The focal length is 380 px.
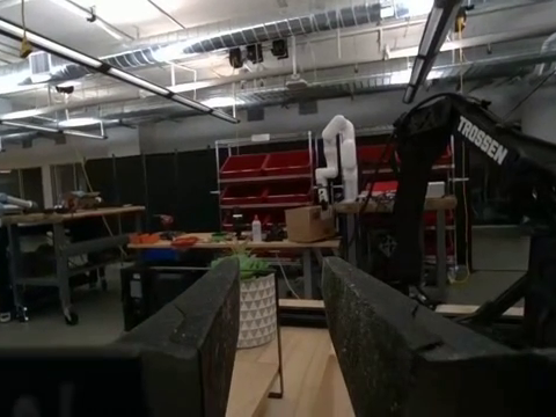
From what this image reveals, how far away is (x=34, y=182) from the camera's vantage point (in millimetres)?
4981

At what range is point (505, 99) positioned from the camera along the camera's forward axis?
471.4 centimetres

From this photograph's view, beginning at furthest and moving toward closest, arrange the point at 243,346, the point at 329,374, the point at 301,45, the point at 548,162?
the point at 301,45, the point at 243,346, the point at 329,374, the point at 548,162

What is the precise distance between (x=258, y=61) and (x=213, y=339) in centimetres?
460.3

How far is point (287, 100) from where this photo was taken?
5.126 m

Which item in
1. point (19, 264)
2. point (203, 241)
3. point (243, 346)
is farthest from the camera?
point (19, 264)

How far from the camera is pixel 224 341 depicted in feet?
0.251

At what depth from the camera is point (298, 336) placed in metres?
0.722

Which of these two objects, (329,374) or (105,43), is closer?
(329,374)

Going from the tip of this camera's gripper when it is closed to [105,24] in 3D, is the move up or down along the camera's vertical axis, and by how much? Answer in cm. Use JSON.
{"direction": "up", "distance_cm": 186.9}

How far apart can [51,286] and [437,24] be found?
4381mm

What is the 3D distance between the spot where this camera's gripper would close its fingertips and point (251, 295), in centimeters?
58.7

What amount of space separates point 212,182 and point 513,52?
3.674m

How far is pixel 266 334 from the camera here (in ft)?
2.258

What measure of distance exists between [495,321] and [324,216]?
211.6 cm

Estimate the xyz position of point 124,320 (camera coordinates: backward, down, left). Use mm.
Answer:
(-3396, 1045, 1437)

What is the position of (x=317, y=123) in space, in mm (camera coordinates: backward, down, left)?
(-5068, -1136, -523)

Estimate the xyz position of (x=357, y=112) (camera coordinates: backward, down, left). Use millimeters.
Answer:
(-5002, -1252, -1030)

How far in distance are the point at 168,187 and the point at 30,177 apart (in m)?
2.069

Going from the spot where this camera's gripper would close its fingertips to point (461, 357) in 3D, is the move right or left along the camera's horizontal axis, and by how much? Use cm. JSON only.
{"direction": "right", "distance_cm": 2.3}

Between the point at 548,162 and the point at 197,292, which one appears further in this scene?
the point at 548,162

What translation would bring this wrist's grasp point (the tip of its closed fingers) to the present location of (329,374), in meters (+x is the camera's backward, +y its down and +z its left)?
(-0.461, 0.232, -0.074)

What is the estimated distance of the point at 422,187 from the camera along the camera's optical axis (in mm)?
649

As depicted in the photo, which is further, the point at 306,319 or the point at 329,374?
the point at 306,319

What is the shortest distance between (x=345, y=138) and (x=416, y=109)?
7.548 ft

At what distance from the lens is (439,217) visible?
3.274 m

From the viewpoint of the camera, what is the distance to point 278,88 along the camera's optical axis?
4.857 metres
